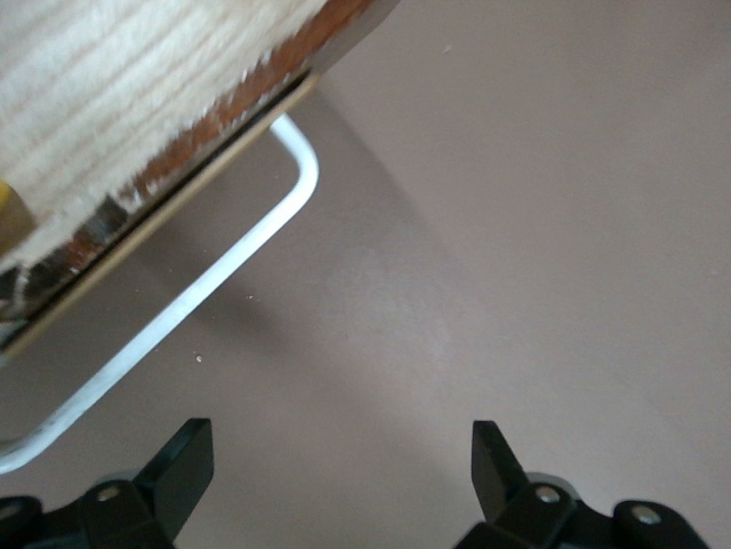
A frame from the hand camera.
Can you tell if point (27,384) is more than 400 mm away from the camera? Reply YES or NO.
NO
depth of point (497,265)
about 365 mm
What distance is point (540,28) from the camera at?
about 359 mm
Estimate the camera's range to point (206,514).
about 315 mm
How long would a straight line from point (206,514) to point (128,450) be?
about 72 mm
